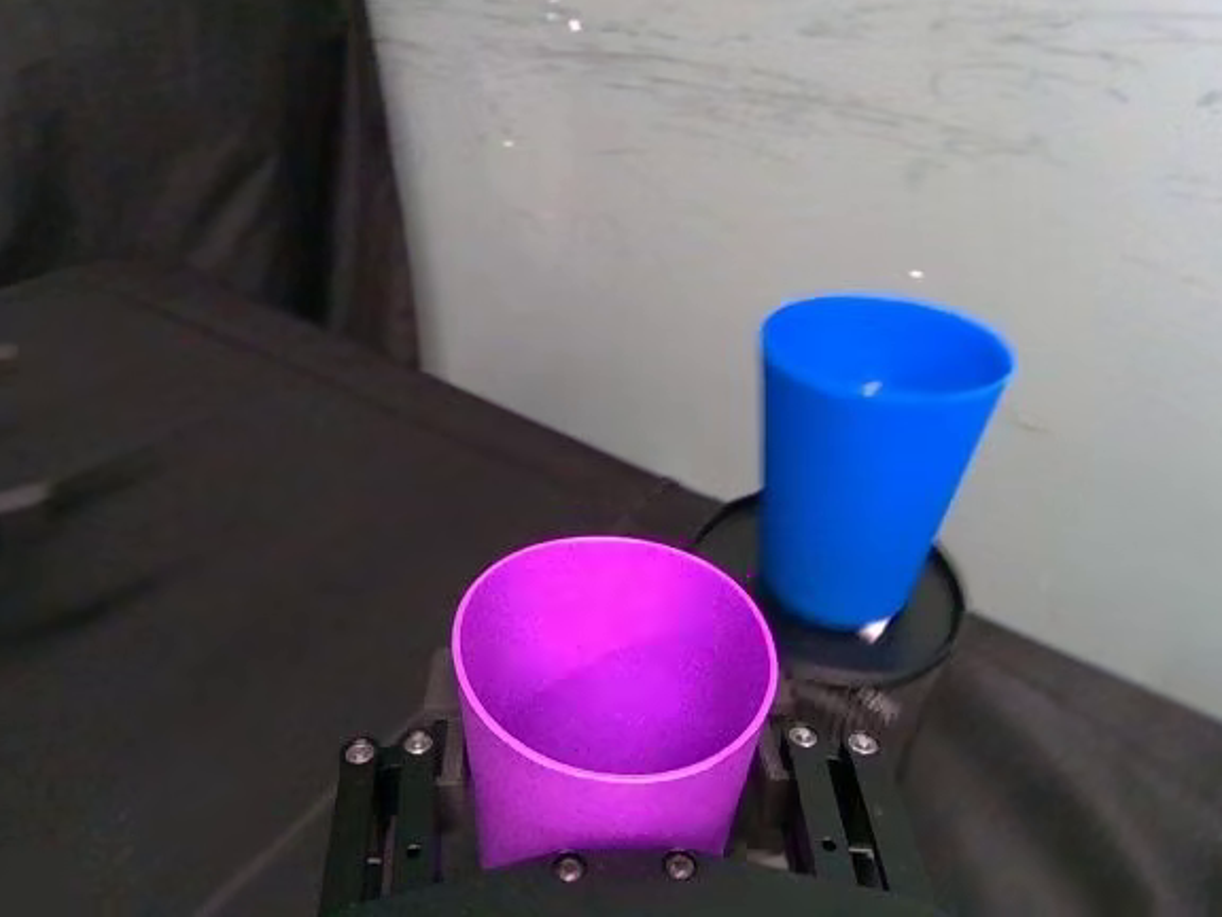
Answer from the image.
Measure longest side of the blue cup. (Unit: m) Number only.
0.093
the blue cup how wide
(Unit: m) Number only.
0.049
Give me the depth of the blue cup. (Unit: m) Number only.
0.199
